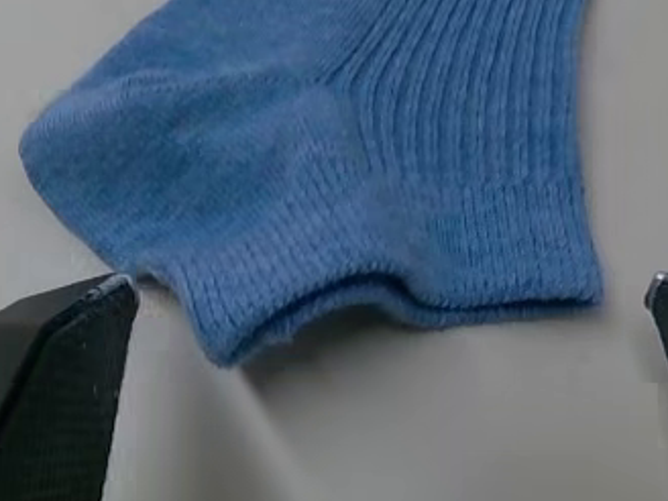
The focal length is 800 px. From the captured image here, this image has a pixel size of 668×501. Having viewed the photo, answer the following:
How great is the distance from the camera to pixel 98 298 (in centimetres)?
9.1

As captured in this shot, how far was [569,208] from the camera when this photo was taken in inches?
4.80

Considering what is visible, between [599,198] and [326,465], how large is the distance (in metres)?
0.059

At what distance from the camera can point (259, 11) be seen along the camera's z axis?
0.492 feet

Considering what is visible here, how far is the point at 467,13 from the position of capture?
0.146 m

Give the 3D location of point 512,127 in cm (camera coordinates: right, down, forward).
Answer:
(2.9, -2.0, 13.1)

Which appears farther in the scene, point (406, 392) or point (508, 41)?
point (508, 41)

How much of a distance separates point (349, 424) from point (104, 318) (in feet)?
0.125

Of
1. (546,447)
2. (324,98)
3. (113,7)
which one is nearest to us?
(546,447)

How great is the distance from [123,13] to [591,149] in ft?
0.313

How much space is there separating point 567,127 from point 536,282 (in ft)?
0.101

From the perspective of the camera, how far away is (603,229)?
0.402 ft

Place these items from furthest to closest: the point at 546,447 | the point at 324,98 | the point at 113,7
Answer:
the point at 113,7 > the point at 324,98 > the point at 546,447

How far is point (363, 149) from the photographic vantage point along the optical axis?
12.6cm

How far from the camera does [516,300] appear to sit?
0.117 m

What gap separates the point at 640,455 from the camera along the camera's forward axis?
0.105 meters

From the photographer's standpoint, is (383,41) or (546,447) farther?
(383,41)

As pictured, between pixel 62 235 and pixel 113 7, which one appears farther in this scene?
pixel 113 7

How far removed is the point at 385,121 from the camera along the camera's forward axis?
132 mm

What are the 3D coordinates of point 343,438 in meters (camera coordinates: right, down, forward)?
(0.001, 0.026, 0.111)

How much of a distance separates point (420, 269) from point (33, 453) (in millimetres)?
60

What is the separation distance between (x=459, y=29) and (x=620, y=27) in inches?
1.17

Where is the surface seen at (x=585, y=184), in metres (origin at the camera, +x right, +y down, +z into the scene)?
(0.040, -0.011, 0.126)
